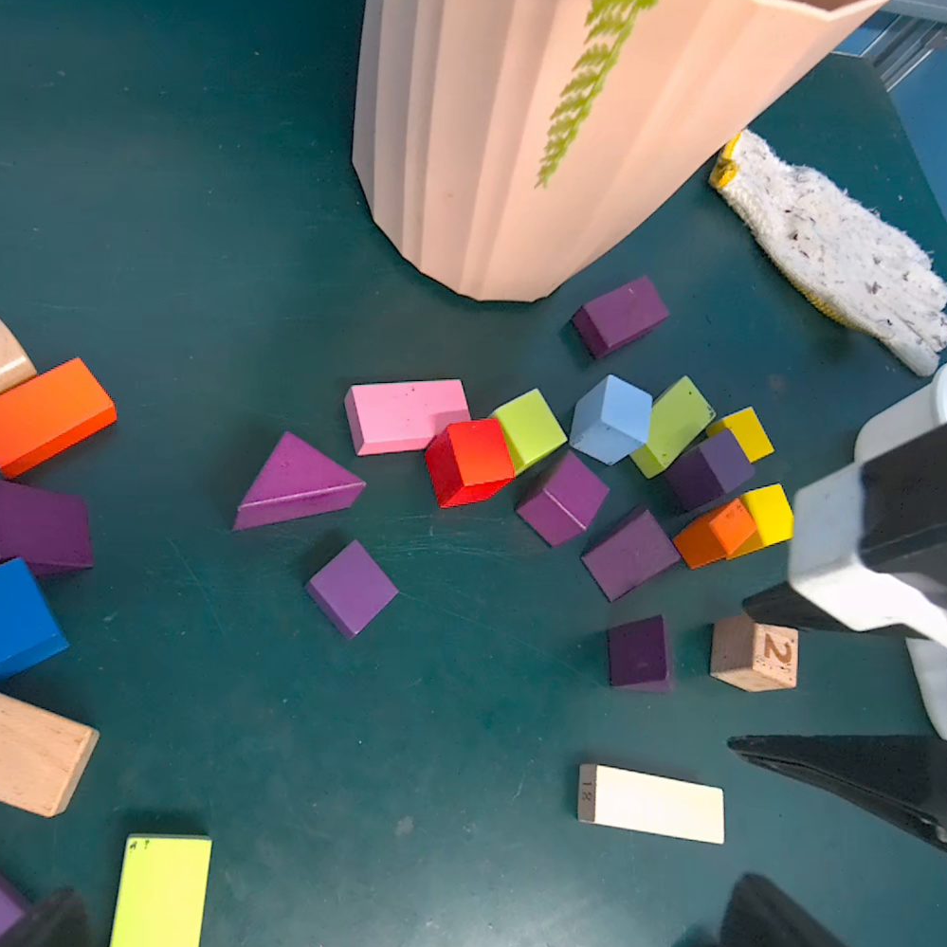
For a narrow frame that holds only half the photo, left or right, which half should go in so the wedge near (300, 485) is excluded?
right
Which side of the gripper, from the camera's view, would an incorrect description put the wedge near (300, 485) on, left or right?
right
